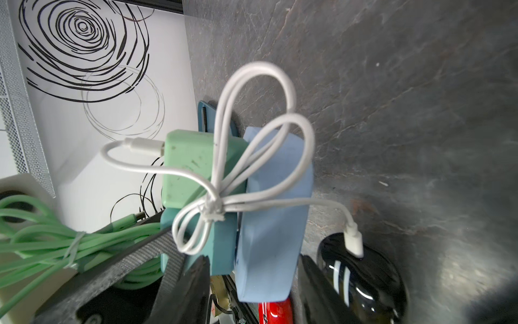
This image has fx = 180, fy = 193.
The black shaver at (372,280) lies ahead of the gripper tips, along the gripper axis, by 8 mm.
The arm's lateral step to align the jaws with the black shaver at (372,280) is 73 mm to the right.
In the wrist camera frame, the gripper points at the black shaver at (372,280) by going down.
